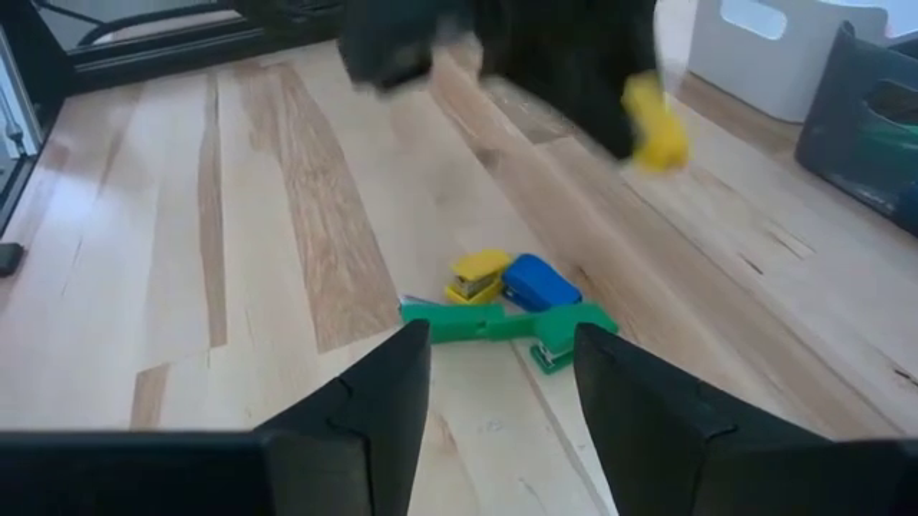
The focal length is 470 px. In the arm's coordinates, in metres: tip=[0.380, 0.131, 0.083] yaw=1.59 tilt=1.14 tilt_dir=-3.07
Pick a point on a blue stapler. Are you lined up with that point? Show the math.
Blue stapler: at (540, 291)
Where the gripper would land if lowered straight down: (513, 489)
Error right in the picture ≈ 0.019 m
Error up in the picture ≈ 0.082 m
Picture right, in the arm's axes = (cos(yaw), sin(yaw)) = (cos(1.59), sin(1.59)) = (-0.019, 1.000)
Picture up, in the arm's axes = (-sin(yaw), cos(yaw)) = (-1.000, -0.019)
Move = error right × picture right + error up × picture up = 0.019 × (-0.019, 1.000) + 0.082 × (-1.000, -0.019) = (-0.082, 0.017) m
Target = tip + move = (0.380, 0.131) + (-0.082, 0.017) = (0.298, 0.148) m
Distance to move = √((-0.082)² + 0.017²) = 0.084 m
Lined up (within 0.02 m)? 0.084 ≥ 0.02, so no
